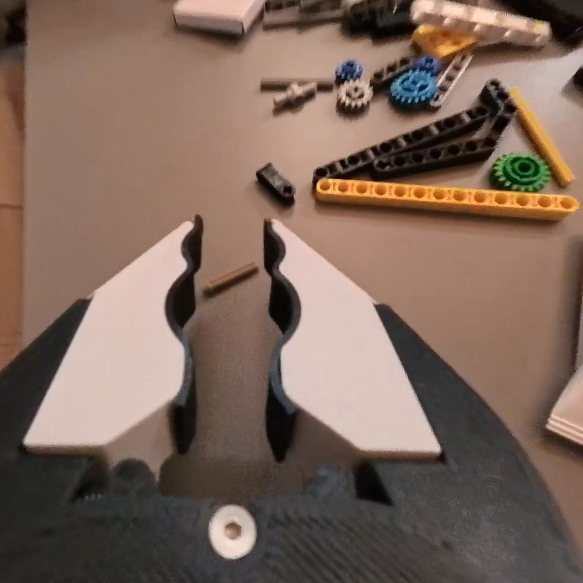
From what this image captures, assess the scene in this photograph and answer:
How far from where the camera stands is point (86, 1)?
0.238m

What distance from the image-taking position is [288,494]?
0.485 ft

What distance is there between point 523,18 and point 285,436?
0.242 m

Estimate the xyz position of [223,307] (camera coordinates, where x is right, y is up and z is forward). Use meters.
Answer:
(-0.031, -0.007, 0.170)

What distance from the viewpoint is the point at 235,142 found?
199 millimetres

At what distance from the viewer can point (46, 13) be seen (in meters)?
0.236

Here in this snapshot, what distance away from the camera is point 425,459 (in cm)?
6.9

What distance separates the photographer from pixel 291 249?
113mm

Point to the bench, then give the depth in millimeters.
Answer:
(120, 143), 199 millimeters

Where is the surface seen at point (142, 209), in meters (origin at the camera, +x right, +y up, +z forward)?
(-0.076, 0.041, 0.186)

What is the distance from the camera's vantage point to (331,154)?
7.72 inches

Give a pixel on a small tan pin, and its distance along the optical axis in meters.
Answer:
(230,278), 0.170 meters

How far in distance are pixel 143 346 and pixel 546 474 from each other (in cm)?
14.3

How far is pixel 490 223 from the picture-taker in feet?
0.600

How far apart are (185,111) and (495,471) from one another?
208 mm
